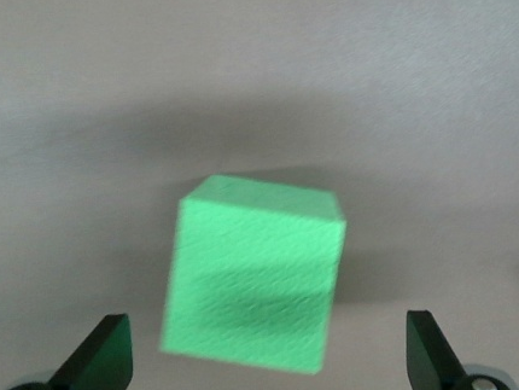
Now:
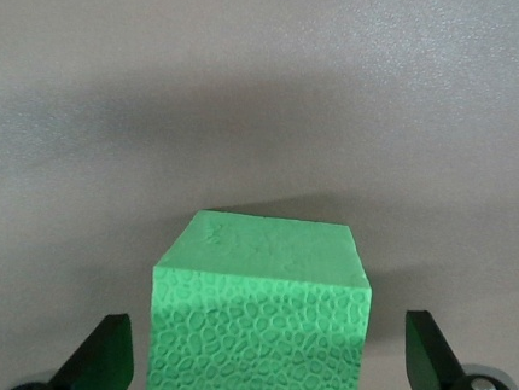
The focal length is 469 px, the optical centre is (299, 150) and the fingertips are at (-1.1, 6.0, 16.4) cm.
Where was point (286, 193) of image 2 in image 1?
[283, 165]
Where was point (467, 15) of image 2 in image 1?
[433, 28]
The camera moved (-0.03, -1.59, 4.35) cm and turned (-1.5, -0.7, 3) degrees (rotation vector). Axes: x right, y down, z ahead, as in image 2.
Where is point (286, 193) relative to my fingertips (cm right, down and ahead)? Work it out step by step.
Same point in image 1: (283, 165)
Lens distortion: small
Without the rotation = (283, 165) rotated by (1.5, 0.7, -3) degrees = (289, 153)
Shift in y = 153 − 193 = -40 px
Pixels from centre = 153 − 150 = 3 px
Depth = (focal length × move down − pixels from centre × move ahead) ÷ shift = (469 × (-1.59) − 3 × 4.35) ÷ (-40) = (-745.71 − 13.05) ÷ (-40) = -758.76 ÷ (-40) = 19.0 cm
Right of the camera = (x − centre x) × depth ÷ focal length = (286 − 299) × 19.0 ÷ 469 = -0.5 cm
Down from the camera = (y − centre y) × depth ÷ focal length = (193 − 150) × 19.0 ÷ 469 = 1.7 cm
Offset = (right, down, depth) − fingertips = (-0.5, 1.7, 19.0) − (-1.1, 6.0, 16.4) = (0.6, -4.3, 2.6) cm
Is that point where the fingertips would close? no
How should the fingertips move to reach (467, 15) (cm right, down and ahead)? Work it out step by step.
Same point in image 1: (433, 28)
Lens distortion: small
Without the rotation = (433, 28) rotated by (1.5, 0.7, -3) degrees = (433, 7)
Shift in x = 433 − 467 = -34 px
Pixels from centre = 433 − 299 = 134 px
Depth = (focal length × move right − pixels from centre × move ahead) ÷ shift = (469 × (-0.03) − 134 × 4.35) ÷ (-34) = (-14.07 − 582.9) ÷ (-34) = -596.97 ÷ (-34) = 17.6 cm
Right of the camera = (x − centre x) × depth ÷ focal length = (467 − 299) × 17.6 ÷ 469 = 6.3 cm
Down from the camera = (y − centre y) × depth ÷ focal length = (15 − 150) × 17.6 ÷ 469 = -5.1 cm
Offset = (right, down, depth) − fingertips = (6.3, -5.1, 17.6) − (-1.1, 6.0, 16.4) = (7.4, -11.1, 1.2) cm
Is that point where the fingertips would close? no
